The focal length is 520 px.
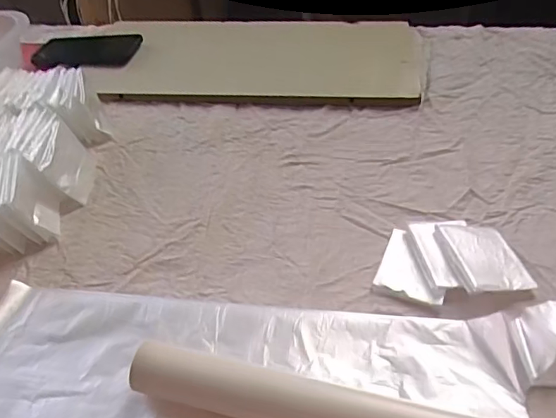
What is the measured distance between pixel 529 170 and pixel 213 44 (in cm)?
50.1

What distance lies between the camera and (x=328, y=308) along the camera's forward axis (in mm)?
461

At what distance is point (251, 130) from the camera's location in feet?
2.174

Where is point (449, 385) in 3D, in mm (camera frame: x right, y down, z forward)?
(131, 134, 395)

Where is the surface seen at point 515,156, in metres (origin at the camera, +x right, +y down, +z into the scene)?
(0.272, -0.060, 0.594)

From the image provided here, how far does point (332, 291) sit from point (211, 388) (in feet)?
0.483

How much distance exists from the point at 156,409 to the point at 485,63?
637 millimetres

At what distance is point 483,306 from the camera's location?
448 millimetres

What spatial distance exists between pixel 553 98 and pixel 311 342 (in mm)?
482

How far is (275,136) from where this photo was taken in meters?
0.653

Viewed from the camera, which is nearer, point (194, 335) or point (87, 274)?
point (194, 335)

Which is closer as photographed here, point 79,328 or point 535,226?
point 79,328

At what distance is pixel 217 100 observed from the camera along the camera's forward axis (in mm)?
721

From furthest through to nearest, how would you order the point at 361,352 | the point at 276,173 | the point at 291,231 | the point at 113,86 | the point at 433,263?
the point at 113,86
the point at 276,173
the point at 291,231
the point at 433,263
the point at 361,352

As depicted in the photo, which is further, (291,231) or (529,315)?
(291,231)

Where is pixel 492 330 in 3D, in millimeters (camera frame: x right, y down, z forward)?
(170, 96, 411)

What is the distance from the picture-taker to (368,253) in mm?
503

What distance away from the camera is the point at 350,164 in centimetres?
60.4

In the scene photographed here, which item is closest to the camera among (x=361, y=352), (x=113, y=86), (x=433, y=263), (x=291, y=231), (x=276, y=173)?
(x=361, y=352)

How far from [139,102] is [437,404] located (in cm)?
54.6

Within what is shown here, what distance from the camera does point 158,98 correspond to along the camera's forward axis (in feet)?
2.393

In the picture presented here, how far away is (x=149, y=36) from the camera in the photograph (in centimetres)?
82.4

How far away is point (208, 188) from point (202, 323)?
0.188m
